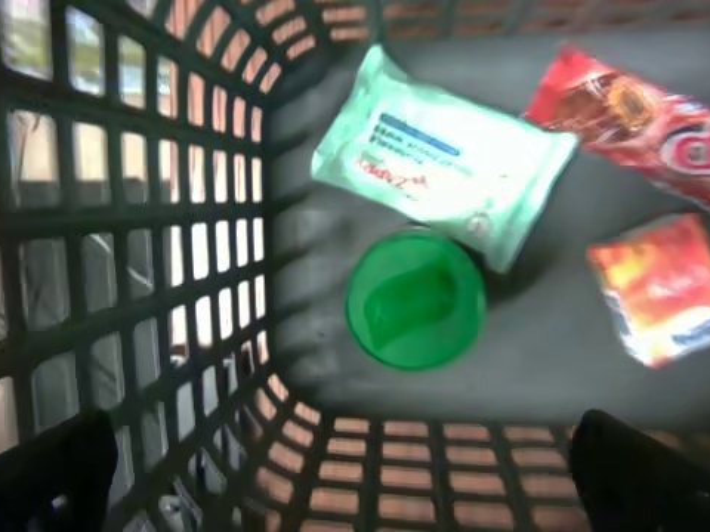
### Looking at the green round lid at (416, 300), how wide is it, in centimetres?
6.4 centimetres

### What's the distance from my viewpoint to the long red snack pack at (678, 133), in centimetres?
26.0 centimetres

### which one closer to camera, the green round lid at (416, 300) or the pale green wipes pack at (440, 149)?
the green round lid

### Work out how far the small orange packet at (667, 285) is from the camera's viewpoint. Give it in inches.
10.2 inches

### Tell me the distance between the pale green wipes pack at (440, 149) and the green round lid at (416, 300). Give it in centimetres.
9.4 centimetres

